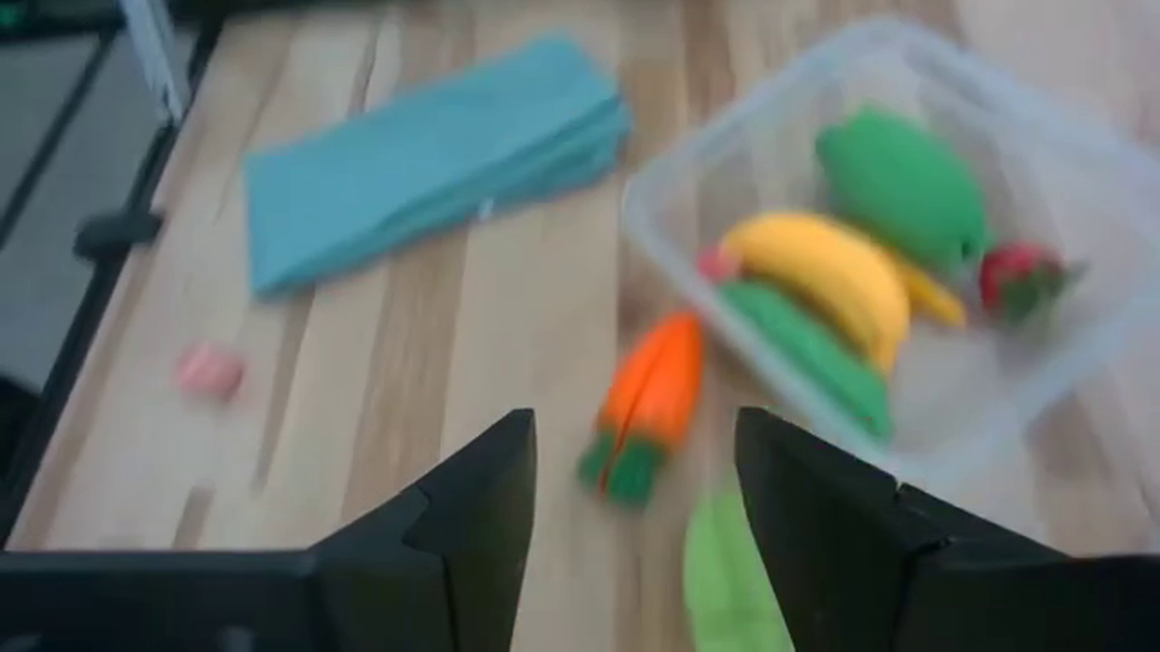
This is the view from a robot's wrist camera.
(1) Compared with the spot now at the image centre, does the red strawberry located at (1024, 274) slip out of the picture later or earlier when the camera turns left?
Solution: Earlier.
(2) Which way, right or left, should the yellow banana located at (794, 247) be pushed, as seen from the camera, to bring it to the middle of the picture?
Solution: Left.
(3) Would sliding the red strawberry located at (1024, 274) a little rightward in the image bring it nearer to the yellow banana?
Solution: No.
